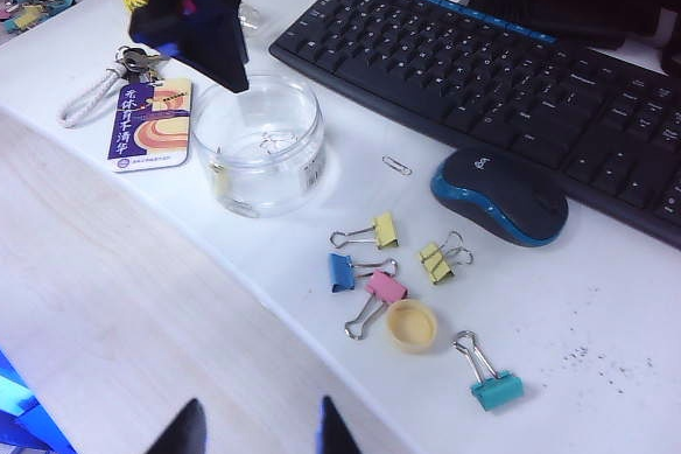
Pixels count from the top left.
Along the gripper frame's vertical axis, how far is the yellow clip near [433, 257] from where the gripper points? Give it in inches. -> It's 5.8 in down.
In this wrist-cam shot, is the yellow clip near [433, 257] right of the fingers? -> yes
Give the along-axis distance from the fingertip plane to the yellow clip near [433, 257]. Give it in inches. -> It's 9.2 in.
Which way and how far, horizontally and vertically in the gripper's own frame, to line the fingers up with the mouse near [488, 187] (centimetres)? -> The gripper should go 12.5 cm right and 10.7 cm down.
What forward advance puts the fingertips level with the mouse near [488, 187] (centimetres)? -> Approx. 26.2 cm.
